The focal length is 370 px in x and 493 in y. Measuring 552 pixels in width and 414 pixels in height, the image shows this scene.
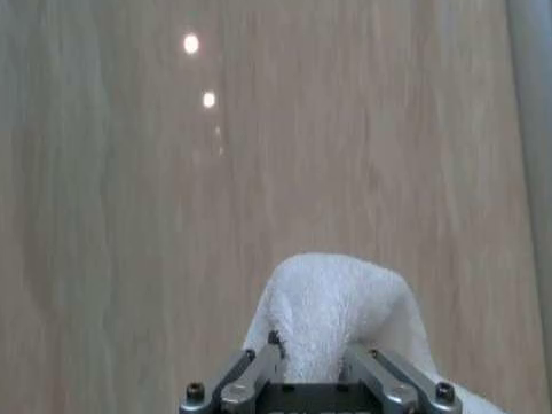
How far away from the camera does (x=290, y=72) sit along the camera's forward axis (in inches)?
12.08

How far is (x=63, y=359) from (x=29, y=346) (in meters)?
0.026

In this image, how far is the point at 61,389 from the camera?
0.278m

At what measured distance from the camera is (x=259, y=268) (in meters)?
0.294

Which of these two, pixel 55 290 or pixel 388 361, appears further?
pixel 55 290

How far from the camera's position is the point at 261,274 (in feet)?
0.965

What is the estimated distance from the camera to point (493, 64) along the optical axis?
1.030 ft

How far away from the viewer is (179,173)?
296mm

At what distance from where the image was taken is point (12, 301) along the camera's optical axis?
28.0 centimetres

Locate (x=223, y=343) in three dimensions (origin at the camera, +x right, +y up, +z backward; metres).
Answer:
(-0.040, -0.079, -0.289)

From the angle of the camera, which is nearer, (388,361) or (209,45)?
(388,361)

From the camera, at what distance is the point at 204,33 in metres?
0.305

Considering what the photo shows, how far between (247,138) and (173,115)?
2.36 inches

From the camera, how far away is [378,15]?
31.5cm

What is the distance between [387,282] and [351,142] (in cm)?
10.5

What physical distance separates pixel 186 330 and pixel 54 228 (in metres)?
0.115

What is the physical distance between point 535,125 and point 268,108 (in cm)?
21.0

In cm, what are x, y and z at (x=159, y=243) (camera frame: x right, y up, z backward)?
(-8.9, -2.1, -29.1)

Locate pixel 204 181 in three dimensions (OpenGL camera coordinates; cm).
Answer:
(-5.6, 1.5, -29.6)

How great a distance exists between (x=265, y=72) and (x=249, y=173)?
63 millimetres

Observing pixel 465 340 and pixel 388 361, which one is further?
pixel 465 340
